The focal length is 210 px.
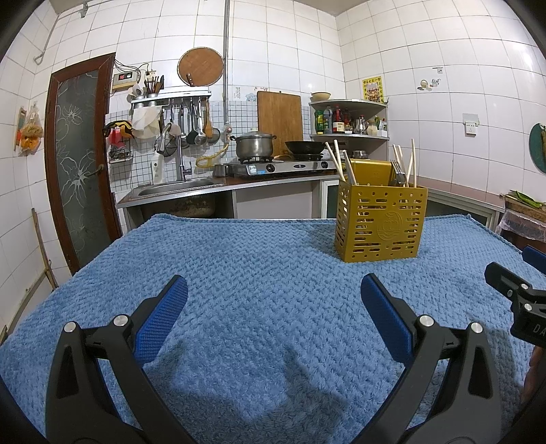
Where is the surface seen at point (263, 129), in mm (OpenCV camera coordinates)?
(-71, -721, 1626)

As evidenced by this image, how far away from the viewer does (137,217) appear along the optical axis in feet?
3.036

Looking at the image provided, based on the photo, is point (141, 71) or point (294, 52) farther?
point (294, 52)

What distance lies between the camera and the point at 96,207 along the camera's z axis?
3.851 ft

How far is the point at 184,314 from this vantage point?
22.0cm

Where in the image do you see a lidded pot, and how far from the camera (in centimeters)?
(254,143), 125.3 centimeters

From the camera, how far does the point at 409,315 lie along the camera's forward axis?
6.6 centimetres

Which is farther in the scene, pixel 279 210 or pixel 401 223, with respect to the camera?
pixel 279 210

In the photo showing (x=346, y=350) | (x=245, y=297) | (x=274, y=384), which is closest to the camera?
(x=274, y=384)

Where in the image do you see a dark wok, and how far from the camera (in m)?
(305,147), 1.446 m

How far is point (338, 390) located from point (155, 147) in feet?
5.172

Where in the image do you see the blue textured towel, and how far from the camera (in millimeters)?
[259, 259], 348 millimeters

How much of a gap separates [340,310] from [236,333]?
0.122 m

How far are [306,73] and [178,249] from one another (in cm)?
201.5

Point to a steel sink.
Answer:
[177,186]

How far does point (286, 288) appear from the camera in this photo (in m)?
0.274

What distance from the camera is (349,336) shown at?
186mm

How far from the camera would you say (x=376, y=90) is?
159.5cm

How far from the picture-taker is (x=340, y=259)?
1.119ft

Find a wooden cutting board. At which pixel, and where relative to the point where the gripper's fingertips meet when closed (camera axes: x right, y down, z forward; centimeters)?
[280,119], offset (6.9, -87.6, 154.1)

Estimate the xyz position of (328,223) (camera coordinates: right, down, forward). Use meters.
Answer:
(0.137, 0.013, 0.506)

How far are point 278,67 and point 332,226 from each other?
1741mm
